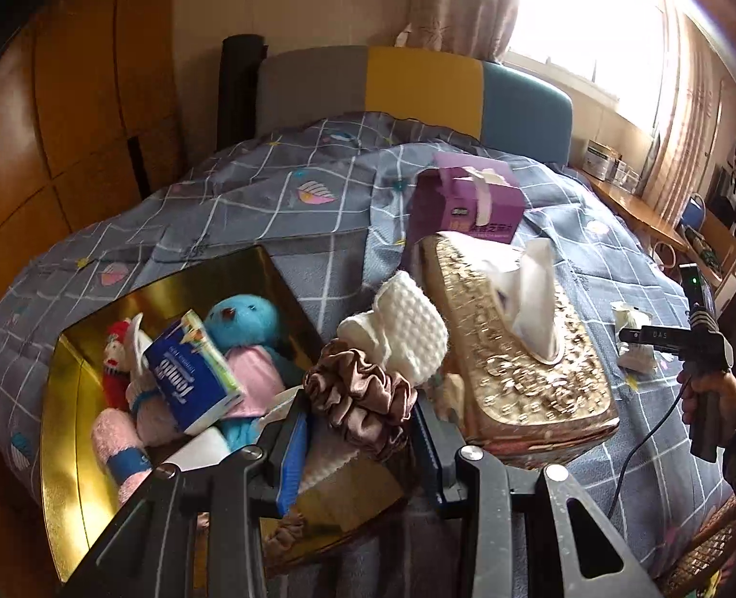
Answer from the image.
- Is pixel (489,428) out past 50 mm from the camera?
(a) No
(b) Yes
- (b) Yes
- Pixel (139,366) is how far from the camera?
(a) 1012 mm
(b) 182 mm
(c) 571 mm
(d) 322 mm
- (b) 182 mm
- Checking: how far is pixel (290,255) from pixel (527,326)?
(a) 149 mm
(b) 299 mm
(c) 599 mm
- (b) 299 mm
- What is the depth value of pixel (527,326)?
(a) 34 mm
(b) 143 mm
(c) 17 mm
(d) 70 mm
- (b) 143 mm
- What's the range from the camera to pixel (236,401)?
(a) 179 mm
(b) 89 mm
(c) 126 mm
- (a) 179 mm
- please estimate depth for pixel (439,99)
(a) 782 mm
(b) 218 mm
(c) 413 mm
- (a) 782 mm
